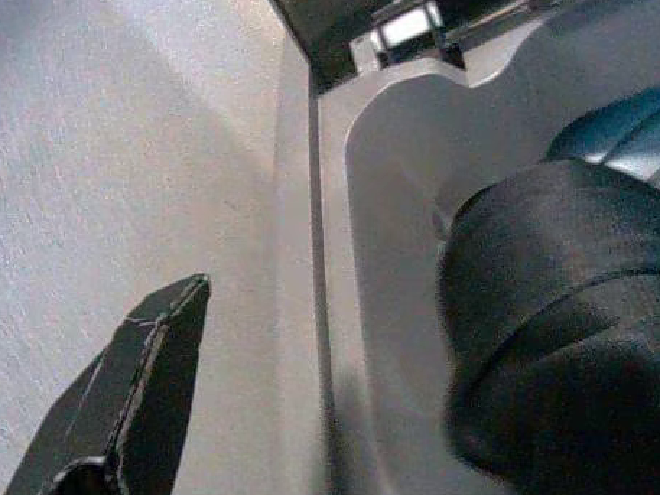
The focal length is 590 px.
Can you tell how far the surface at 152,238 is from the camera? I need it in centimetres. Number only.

34.2

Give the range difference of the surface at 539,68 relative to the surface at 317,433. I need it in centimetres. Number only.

10.0

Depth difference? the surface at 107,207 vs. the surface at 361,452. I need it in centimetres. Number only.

16.4

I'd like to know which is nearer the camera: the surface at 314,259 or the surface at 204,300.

surface at 204,300

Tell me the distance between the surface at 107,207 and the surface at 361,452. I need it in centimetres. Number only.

22.4

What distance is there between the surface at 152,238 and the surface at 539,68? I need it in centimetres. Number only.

22.7

